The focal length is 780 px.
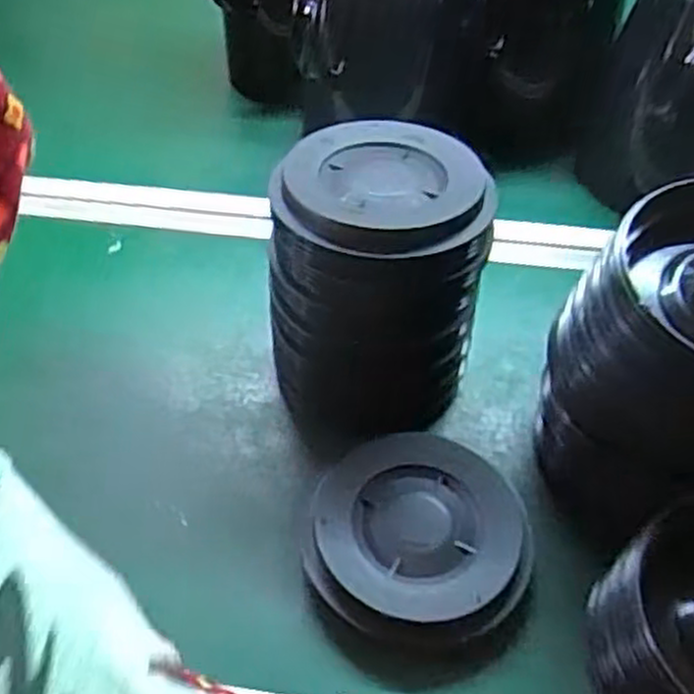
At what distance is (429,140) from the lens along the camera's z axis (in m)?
0.447

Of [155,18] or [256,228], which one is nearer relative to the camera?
[256,228]

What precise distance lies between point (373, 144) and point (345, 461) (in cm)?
18.3

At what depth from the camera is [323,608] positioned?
0.412 meters

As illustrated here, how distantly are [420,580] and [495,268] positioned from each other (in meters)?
0.256

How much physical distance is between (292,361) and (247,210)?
186 millimetres

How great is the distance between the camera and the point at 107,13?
89.7 cm

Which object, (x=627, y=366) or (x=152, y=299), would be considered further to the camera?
(x=152, y=299)

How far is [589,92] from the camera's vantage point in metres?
0.607

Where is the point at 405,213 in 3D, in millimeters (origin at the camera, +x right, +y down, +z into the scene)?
(30, -68, 401)

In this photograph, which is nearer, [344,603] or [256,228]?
[344,603]

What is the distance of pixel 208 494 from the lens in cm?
45.9

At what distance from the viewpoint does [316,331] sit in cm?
45.0

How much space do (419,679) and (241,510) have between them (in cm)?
13.4

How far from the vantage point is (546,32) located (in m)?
0.652

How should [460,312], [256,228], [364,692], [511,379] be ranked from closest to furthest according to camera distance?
[364,692] < [460,312] < [511,379] < [256,228]

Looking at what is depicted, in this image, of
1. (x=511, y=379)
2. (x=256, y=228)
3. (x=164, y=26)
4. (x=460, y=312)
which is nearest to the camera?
(x=460, y=312)

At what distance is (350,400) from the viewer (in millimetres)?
477

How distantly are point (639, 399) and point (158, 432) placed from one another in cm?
27.9

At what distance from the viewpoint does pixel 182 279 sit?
1.869 ft

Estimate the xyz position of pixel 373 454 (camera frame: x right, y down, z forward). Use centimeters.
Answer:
(1.5, 6.1, 44.5)

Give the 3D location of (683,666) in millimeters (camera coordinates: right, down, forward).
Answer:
(153, 145, 364)
